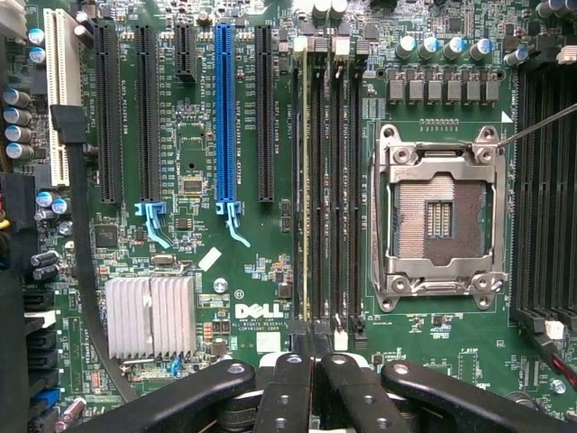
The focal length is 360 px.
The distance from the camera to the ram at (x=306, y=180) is 19 cm.
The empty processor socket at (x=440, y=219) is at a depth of 20 cm.
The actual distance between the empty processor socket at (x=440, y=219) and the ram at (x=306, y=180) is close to 8 cm.
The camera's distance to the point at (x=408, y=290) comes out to 20 cm.
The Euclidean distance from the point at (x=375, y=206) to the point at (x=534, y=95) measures 11 cm.
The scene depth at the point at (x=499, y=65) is 20 cm.
